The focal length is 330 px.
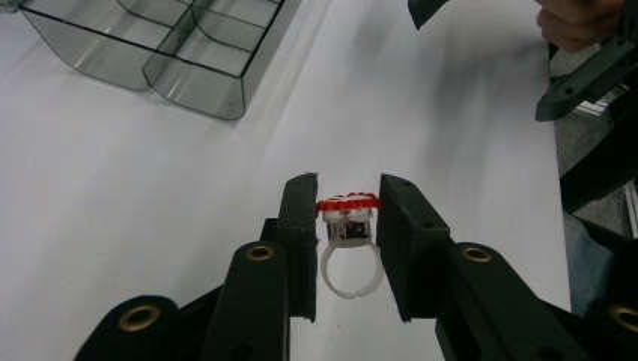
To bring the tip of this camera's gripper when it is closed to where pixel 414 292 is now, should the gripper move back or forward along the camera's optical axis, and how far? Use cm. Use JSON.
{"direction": "back", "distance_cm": 3.6}

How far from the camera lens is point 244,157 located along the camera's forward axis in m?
0.199

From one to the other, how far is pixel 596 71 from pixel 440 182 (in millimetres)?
96

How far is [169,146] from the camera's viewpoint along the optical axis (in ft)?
0.638

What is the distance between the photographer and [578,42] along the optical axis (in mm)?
211

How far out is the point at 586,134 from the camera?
117.0 cm

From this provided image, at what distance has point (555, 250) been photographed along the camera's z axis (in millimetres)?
204

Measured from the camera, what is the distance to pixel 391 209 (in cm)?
8.8

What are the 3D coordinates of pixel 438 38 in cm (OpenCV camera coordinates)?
(10.2, -11.9, 27.2)

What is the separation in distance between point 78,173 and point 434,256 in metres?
0.192

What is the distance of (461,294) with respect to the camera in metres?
0.064

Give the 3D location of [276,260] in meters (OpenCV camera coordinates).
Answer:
(-0.008, 0.017, 0.067)

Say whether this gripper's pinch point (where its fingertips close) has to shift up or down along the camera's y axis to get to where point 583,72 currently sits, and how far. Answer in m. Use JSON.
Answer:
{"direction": "up", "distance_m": 0.054}

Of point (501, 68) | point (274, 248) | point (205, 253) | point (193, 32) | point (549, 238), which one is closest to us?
point (274, 248)

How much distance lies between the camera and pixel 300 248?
0.074 metres

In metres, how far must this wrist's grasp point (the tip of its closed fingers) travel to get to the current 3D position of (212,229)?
0.096

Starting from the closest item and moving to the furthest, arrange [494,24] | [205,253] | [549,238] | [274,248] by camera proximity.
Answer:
[274,248], [205,253], [549,238], [494,24]

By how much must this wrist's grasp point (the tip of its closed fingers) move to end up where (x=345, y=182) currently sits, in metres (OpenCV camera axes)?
(0.006, -0.005, 0.089)

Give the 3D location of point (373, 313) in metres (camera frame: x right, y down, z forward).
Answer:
(0.030, 0.071, 0.172)

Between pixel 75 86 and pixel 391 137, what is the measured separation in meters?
0.205

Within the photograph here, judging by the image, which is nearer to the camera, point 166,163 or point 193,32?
point 166,163

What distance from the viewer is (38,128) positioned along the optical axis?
187 mm

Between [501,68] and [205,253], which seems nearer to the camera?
[205,253]

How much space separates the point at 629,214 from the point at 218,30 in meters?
1.345

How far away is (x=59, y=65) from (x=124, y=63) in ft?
0.196

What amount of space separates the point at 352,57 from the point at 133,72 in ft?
0.492
